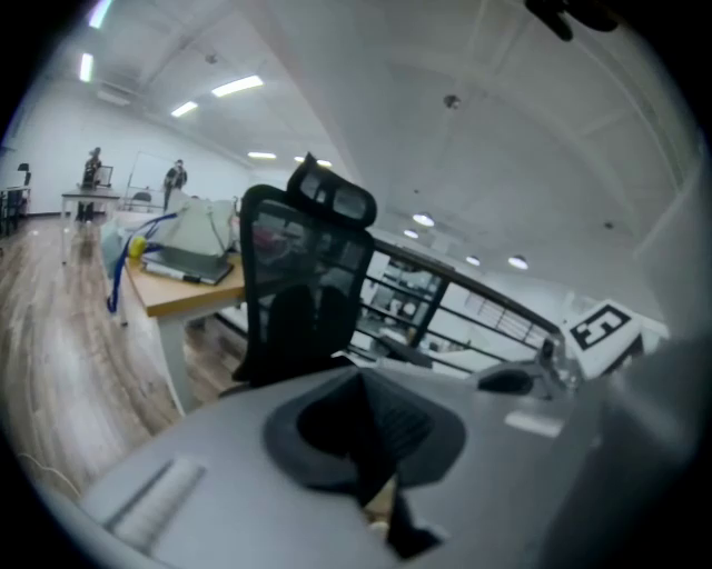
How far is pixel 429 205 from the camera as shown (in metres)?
4.480

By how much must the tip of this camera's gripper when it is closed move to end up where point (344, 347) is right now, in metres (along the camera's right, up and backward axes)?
(-0.067, -0.224, -0.602)

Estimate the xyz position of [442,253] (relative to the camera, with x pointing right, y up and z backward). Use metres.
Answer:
(3.454, 1.270, -6.348)

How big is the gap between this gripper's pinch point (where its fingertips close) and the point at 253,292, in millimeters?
376

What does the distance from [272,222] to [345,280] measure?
333 millimetres

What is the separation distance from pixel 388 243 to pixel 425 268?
10.13 inches

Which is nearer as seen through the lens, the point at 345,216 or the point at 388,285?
the point at 345,216

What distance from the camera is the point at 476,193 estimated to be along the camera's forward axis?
10.446ft

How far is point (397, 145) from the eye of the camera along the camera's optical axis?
2741mm

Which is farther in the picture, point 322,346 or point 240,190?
point 240,190

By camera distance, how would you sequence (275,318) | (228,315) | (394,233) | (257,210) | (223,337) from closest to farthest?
(257,210) → (275,318) → (223,337) → (228,315) → (394,233)

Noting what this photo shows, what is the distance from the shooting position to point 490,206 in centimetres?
332.2

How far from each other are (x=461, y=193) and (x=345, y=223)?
437.6 cm

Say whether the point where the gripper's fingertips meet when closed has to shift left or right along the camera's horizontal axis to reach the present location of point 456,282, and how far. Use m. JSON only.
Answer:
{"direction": "right", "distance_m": 0.581}

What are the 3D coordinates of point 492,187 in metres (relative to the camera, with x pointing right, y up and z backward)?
(2.918, 2.125, -2.734)

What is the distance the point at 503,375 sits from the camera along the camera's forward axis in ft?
0.435

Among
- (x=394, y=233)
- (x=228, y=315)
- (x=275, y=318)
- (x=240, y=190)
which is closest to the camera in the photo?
(x=275, y=318)

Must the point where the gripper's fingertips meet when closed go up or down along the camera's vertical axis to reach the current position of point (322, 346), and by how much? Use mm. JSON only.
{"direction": "down", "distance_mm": 180}

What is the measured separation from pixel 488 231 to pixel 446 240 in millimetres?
1703

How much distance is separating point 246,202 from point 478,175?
414.3cm

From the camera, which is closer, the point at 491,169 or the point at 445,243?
the point at 491,169

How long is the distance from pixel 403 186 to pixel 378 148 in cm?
183.0

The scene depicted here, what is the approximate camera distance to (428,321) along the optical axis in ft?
3.249

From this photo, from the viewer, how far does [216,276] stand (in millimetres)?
331

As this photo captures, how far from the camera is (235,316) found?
1180 mm

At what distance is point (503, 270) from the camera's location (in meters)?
5.566

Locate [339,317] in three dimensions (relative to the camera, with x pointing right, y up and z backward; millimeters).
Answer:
(-70, -127, -645)
